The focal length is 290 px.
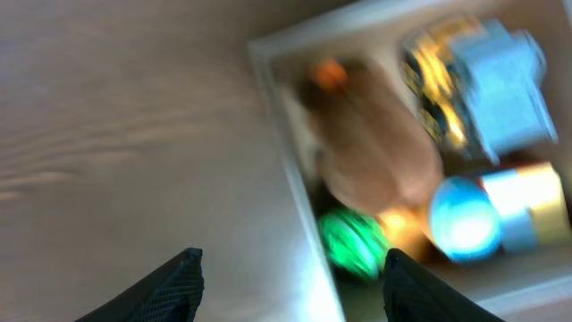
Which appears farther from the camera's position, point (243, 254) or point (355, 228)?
point (243, 254)

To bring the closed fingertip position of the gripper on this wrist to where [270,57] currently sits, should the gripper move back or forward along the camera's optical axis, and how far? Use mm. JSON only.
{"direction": "forward", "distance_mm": 78}

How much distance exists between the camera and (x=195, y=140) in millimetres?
279

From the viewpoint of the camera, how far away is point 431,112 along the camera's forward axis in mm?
240

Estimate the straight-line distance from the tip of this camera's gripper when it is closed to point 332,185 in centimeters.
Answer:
11.3

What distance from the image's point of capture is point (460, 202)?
19.1 cm

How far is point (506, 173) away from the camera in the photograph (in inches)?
8.24

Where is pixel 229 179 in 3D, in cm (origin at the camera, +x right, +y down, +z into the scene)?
(-5.6, 1.7, 27.8)

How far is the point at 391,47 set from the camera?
24.2cm

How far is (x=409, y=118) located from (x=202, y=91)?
0.19 m

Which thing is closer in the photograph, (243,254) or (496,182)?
(496,182)

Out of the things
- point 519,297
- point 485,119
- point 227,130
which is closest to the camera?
point 519,297

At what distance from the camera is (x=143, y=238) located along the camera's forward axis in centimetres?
28.5

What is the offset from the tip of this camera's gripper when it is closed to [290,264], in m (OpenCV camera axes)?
(0.003, 0.064, 0.181)

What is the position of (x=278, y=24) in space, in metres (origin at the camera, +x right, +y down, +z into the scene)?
(-0.009, -0.128, 0.271)

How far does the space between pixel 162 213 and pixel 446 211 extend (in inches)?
9.70

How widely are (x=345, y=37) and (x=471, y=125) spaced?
11.0cm

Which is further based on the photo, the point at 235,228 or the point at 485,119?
the point at 235,228

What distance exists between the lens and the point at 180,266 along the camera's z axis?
0.08m

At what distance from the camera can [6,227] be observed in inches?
11.60

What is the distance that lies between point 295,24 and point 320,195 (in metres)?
0.16

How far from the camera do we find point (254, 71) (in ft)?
0.90

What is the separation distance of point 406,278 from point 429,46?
0.666 ft

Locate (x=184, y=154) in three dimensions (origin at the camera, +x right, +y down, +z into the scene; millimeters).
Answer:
(-100, -7, 280)

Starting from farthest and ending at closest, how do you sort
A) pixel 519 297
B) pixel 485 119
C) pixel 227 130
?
pixel 227 130, pixel 485 119, pixel 519 297

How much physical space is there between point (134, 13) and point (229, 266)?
262mm

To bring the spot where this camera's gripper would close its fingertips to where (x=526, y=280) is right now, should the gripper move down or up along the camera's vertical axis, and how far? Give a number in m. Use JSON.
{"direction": "down", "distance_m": 0.038}
